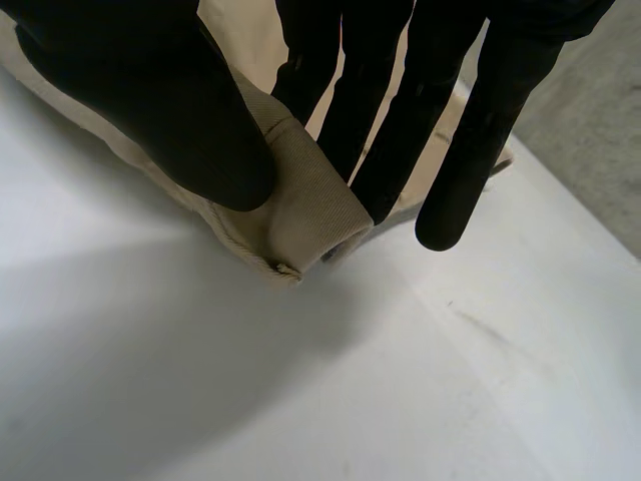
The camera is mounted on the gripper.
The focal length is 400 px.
> Is point (253, 300) nearer the camera than point (550, 390), or is it the reverse?
A: point (550, 390) B: point (253, 300)
B: point (253, 300)
> Is point (459, 353) located more distant from the camera compared to point (295, 64)?
A: No B: Yes
B: Yes
> How much is the distance from point (414, 375) to point (550, 390)?
A: 10.6 cm B: 5.3 cm C: 1.3 cm D: 2.7 cm
A: 10.6 cm
> Depth of point (553, 437) from the viewer?
A: 5.2 cm B: 20.8 cm C: 2.6 cm D: 10.4 cm
B: 20.8 cm
